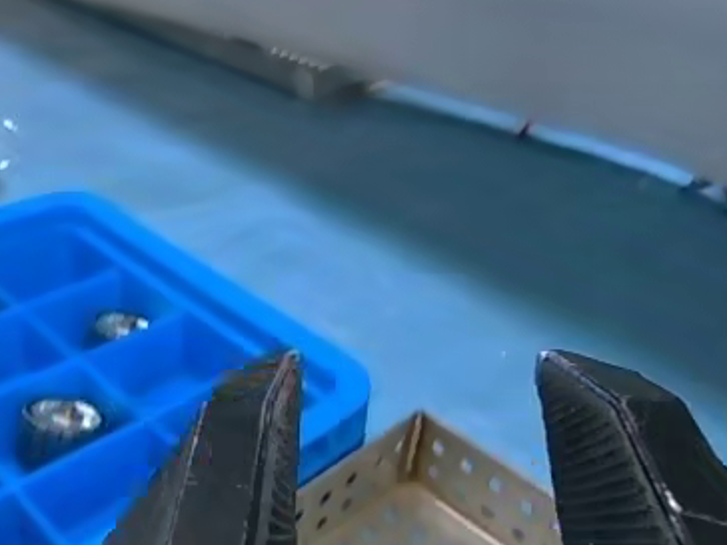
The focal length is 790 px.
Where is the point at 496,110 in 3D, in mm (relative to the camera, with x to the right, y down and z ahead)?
(114, -140, 698)

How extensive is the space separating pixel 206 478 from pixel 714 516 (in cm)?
4.3

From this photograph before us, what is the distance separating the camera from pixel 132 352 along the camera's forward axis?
1.140 feet

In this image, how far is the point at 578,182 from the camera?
1.992ft

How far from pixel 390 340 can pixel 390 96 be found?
410 millimetres

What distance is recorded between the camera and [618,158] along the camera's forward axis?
65.2 centimetres

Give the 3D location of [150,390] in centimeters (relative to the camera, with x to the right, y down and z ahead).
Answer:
(-9.7, 5.4, 35.3)

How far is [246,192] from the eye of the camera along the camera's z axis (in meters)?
0.567

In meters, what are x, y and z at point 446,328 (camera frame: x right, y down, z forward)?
(0.044, 0.031, 0.427)

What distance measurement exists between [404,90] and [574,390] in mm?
730

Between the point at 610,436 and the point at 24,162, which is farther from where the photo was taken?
the point at 24,162

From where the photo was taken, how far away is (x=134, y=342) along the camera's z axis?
348mm

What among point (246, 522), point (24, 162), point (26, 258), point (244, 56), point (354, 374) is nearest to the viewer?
point (246, 522)

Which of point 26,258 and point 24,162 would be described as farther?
point 24,162

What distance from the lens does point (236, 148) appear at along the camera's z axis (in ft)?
2.099

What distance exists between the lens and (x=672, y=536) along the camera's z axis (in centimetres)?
6.3

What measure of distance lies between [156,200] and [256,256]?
10.8 centimetres

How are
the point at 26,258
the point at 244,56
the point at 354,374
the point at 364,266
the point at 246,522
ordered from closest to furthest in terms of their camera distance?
the point at 246,522 < the point at 354,374 < the point at 26,258 < the point at 364,266 < the point at 244,56

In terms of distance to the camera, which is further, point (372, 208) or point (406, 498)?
point (372, 208)

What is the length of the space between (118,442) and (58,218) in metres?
0.168

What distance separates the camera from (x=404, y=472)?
1.075 ft

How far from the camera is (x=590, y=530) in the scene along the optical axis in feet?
0.260

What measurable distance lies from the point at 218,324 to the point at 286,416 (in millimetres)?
270
